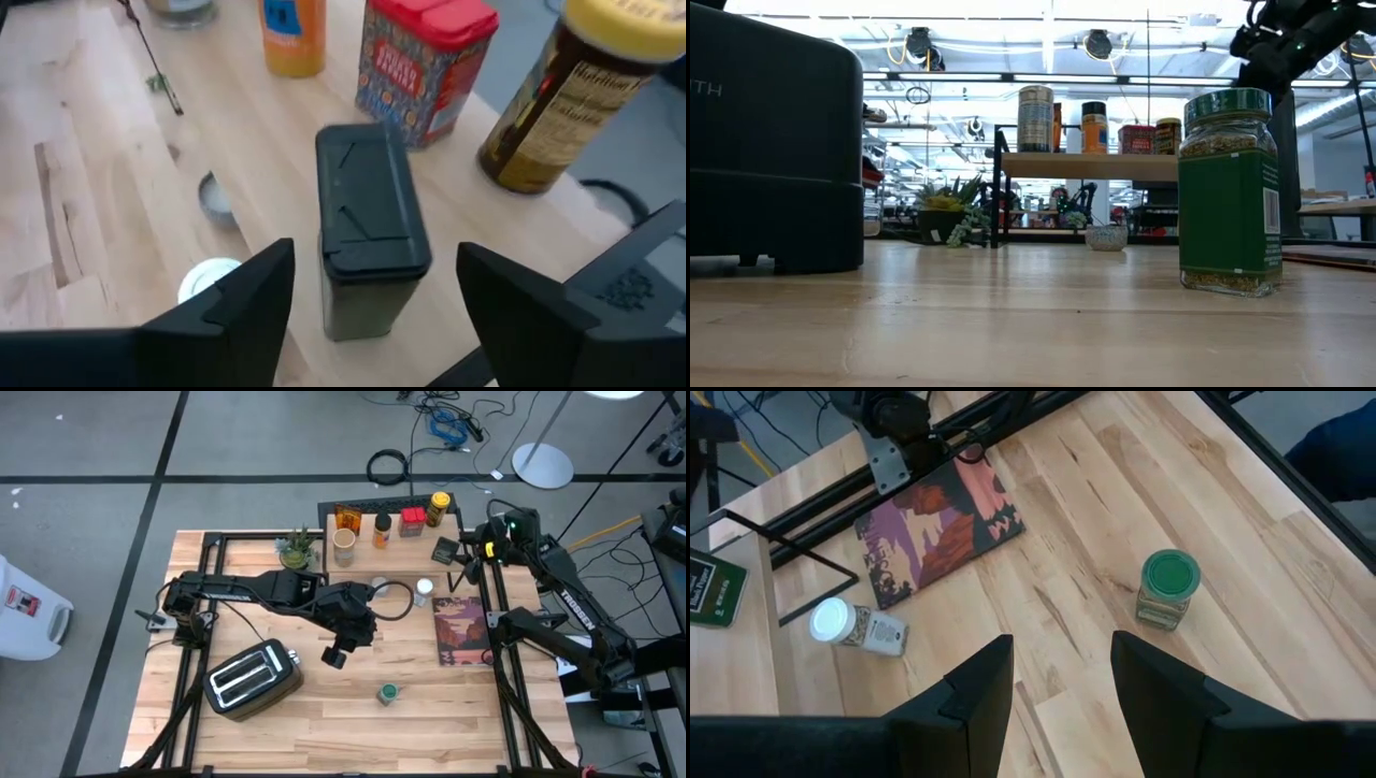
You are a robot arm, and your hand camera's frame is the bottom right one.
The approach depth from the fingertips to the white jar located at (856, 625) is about 21.8 centimeters.
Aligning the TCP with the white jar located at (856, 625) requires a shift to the left.
